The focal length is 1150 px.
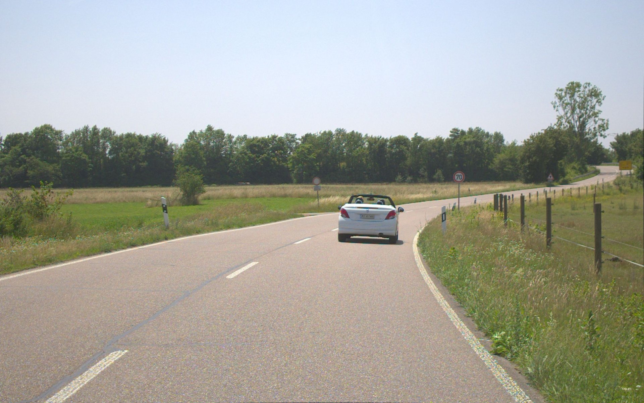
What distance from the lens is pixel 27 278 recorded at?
1754 cm

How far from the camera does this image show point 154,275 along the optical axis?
61.1 ft

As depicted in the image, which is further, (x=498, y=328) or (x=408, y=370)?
(x=498, y=328)

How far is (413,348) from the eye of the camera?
424 inches

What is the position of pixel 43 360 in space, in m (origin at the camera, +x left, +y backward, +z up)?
(2.35, -9.75, -1.37)

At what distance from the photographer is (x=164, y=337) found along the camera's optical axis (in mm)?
11248

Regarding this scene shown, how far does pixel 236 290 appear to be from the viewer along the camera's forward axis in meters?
16.3

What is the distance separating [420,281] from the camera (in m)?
18.5

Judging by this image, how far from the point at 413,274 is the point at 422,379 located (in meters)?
11.0

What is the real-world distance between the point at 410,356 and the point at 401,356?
88 mm

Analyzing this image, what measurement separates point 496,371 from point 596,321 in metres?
2.29

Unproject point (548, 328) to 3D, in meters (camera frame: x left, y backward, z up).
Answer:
(-2.14, -10.72, -1.22)

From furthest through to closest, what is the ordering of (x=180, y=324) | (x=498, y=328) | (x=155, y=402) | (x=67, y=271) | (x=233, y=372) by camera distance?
1. (x=67, y=271)
2. (x=180, y=324)
3. (x=498, y=328)
4. (x=233, y=372)
5. (x=155, y=402)

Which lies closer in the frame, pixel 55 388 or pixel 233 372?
pixel 55 388

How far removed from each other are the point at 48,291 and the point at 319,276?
512 cm

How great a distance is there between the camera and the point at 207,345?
10.6 meters

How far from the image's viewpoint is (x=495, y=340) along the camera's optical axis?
11.3 metres

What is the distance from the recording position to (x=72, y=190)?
39.9 metres

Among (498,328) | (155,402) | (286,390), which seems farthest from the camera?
(498,328)

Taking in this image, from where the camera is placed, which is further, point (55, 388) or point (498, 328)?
point (498, 328)

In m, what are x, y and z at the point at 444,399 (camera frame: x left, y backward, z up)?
(-0.89, -8.19, -1.43)

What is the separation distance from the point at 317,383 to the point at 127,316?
4889 mm

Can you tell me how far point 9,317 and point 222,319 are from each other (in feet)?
7.77
